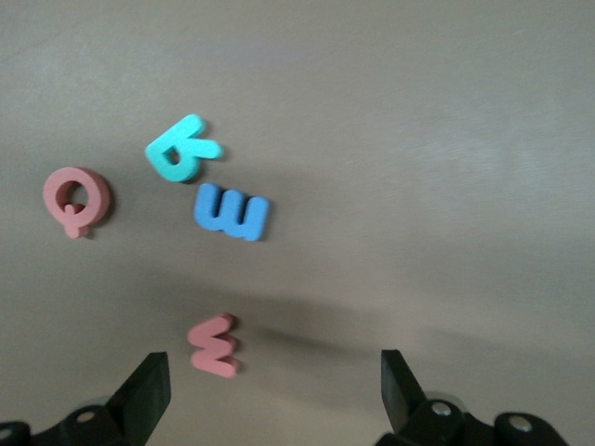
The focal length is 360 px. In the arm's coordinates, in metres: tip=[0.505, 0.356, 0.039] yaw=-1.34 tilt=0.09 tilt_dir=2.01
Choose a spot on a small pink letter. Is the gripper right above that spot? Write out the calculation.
Small pink letter: at (215, 347)
Going straight down, the gripper lands at: (286, 319)
Offset right in the picture: about -0.040 m
Offset up in the picture: about -0.014 m
Picture right, in the arm's axes = (cos(yaw), sin(yaw)) = (cos(-1.34), sin(-1.34)) = (0.229, -0.973)
Picture up, in the arm's axes = (-sin(yaw), cos(yaw)) = (0.973, 0.229)
Move = offset right * picture right + offset up * picture up = -0.040 * (0.229, -0.973) + (-0.014) * (0.973, 0.229) = (-0.023, 0.036) m
Target = tip + move = (0.505, 0.356) + (-0.023, 0.036) = (0.482, 0.392) m
Distance to move = sqrt((-0.023)^2 + 0.036^2) = 0.043 m
Lined up (within 0.02 m)? 0.043 >= 0.02, so no
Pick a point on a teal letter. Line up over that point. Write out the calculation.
Teal letter: at (178, 151)
Going straight down, the gripper lands at: (286, 319)
Offset right in the picture: about -0.054 m
Offset up in the picture: about 0.094 m
Picture right, in the arm's axes = (cos(yaw), sin(yaw)) = (cos(-1.34), sin(-1.34)) = (0.229, -0.973)
Picture up, in the arm's axes = (-sin(yaw), cos(yaw)) = (0.973, 0.229)
Move = offset right * picture right + offset up * picture up = -0.054 * (0.229, -0.973) + 0.094 * (0.973, 0.229) = (0.079, 0.074) m
Target = tip + move = (0.505, 0.356) + (0.079, 0.074) = (0.584, 0.430) m
Distance to move = sqrt(0.079^2 + 0.074^2) = 0.108 m
Already lined up (within 0.02 m)? 0.108 >= 0.02, so no
